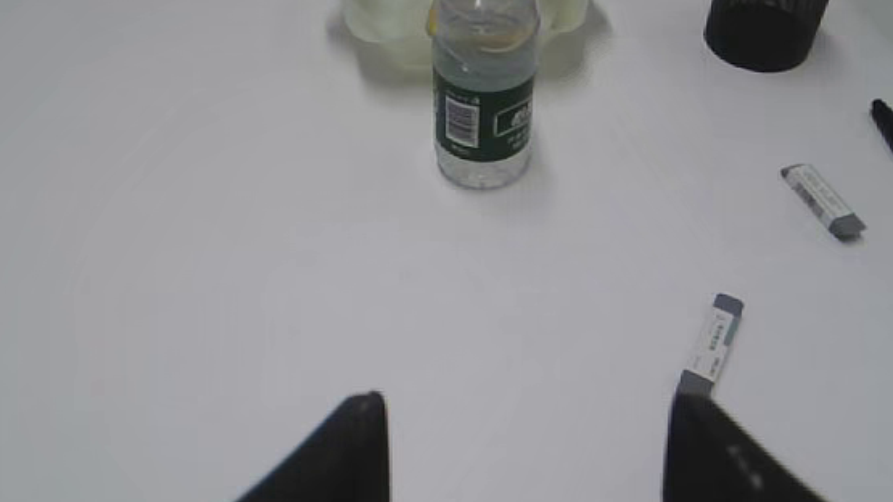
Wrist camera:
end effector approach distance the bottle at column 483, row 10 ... 0.32 m.
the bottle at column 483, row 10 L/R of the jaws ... Left.
